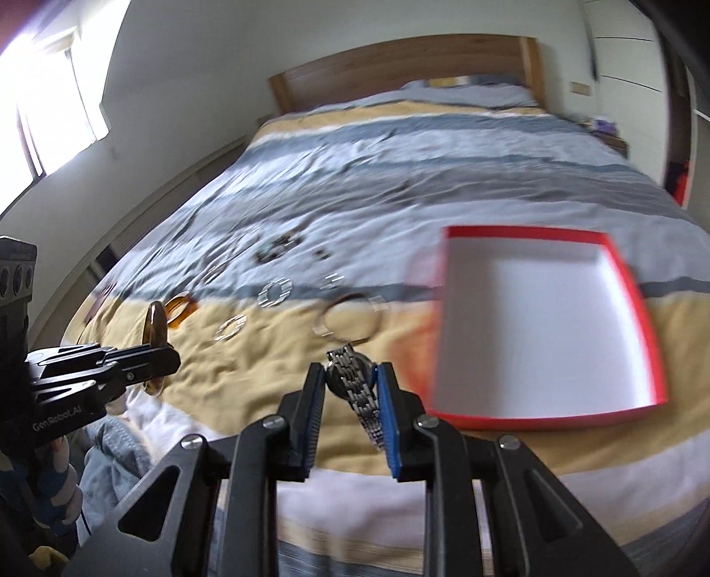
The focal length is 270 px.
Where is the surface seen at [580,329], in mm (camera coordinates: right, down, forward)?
(219, 30, 191)

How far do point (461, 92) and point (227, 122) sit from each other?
173.4 cm

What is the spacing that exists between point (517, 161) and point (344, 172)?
1.347 feet

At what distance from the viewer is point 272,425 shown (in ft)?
0.247

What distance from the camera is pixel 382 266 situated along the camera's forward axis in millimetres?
324

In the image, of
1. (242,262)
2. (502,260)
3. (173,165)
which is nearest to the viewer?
(502,260)

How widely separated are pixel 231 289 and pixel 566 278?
17.15 inches

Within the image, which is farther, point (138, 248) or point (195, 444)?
point (138, 248)

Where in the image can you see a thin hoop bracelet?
(351, 318)

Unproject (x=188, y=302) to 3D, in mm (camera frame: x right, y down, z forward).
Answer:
(-266, 5, 390)

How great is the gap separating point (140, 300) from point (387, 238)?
1.685 ft

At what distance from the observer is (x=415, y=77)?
4.111 ft

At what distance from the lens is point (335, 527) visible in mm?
137

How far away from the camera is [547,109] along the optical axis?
1.071m

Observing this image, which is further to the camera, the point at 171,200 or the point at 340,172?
the point at 171,200

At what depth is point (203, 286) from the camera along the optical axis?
409 mm

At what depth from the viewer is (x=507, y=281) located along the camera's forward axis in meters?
0.253

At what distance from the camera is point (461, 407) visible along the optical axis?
18.8 centimetres

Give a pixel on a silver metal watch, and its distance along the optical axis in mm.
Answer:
[355,386], 115 mm
